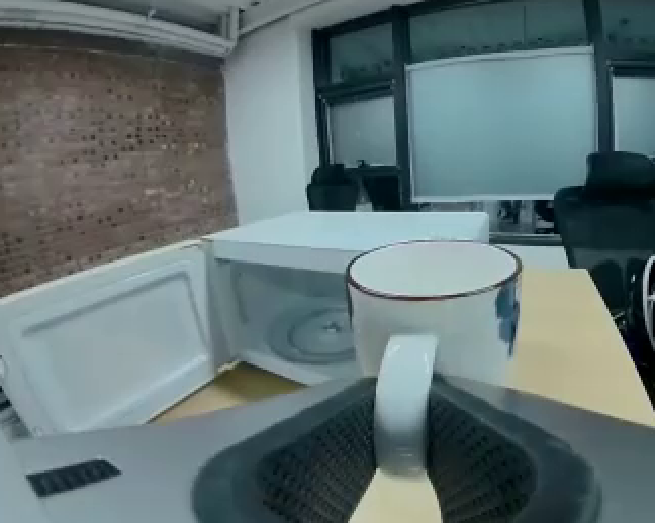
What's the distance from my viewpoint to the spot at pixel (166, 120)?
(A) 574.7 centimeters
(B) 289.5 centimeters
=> (B)
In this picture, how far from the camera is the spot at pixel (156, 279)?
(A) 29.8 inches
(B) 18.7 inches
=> (B)
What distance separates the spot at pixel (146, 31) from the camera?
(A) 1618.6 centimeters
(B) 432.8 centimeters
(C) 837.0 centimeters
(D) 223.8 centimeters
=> (D)
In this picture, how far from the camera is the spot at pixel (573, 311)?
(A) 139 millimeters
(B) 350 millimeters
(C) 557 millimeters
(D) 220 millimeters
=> (C)
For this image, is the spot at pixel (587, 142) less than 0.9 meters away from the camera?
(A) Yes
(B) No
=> (B)
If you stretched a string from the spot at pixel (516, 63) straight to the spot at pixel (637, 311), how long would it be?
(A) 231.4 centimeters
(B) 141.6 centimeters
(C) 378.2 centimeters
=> (A)
